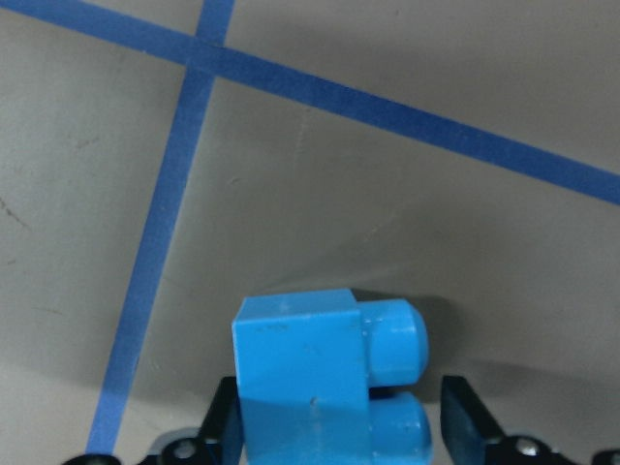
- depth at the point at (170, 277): 6.2 inches.
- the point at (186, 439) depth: 4.4 inches.
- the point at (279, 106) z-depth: 5.9 inches.
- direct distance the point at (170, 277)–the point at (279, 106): 2.7 inches.
